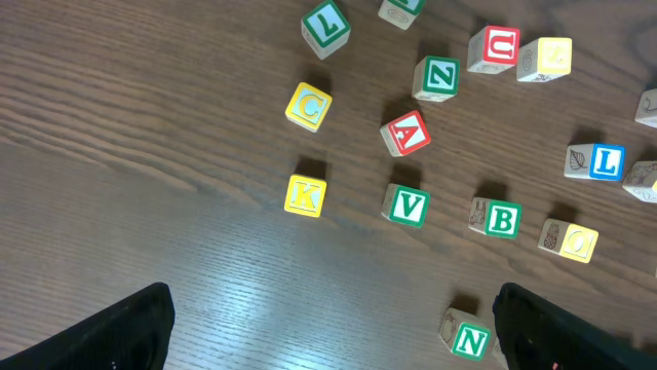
the yellow cube at pixel column 311, row 102 - width:
0.03 m
the yellow block at pixel column 306, row 188 - width:
0.03 m
